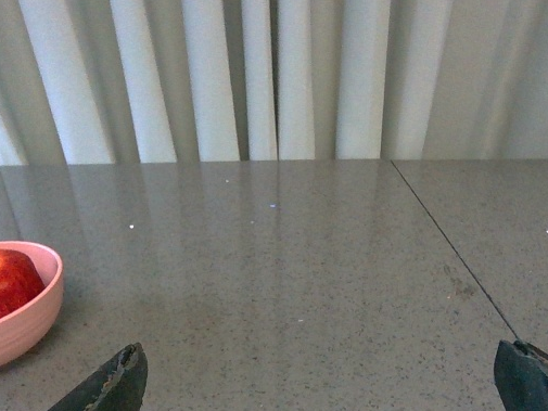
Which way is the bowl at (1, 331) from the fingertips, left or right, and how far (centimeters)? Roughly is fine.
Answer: Compared with the fingertips, the bowl at (1, 331) sits off to the side by 18 centimeters to the left.
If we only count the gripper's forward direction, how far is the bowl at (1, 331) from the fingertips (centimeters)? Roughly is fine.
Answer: Looking down the gripper's axis, the fingertips are behind the bowl at (1, 331) by 13 centimeters.
